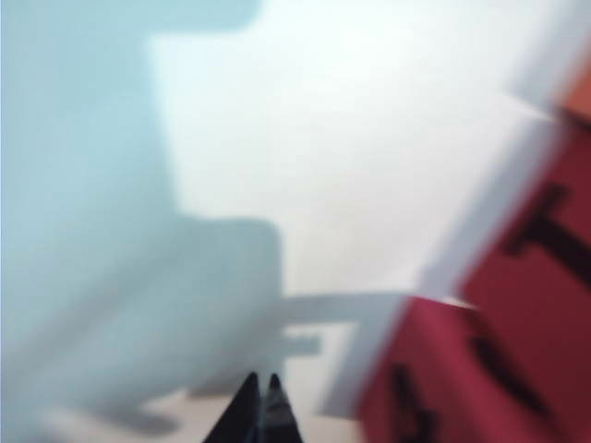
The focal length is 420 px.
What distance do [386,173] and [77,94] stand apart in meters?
0.072

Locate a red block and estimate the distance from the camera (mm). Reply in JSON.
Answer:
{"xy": [500, 352], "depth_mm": 101}

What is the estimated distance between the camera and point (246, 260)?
4.48 inches

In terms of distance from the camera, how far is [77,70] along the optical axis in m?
0.087

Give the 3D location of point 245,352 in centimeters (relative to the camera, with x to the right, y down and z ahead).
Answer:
(-1.8, 4.0, 13.0)

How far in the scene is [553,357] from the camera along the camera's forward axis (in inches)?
3.42

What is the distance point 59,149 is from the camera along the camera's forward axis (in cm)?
9.5

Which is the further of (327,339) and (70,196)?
(327,339)

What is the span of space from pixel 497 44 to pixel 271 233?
69mm

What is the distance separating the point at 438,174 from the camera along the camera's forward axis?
10.7cm

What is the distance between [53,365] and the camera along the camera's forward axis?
12.5 cm

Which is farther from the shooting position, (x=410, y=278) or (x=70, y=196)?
(x=410, y=278)

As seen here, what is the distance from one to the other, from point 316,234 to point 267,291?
22 millimetres

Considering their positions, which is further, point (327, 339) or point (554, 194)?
point (327, 339)

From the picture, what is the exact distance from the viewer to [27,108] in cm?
9.0

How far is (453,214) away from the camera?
0.113 metres

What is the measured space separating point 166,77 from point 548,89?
88mm

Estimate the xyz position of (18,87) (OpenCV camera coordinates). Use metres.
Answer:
(-0.059, -0.028, 0.087)
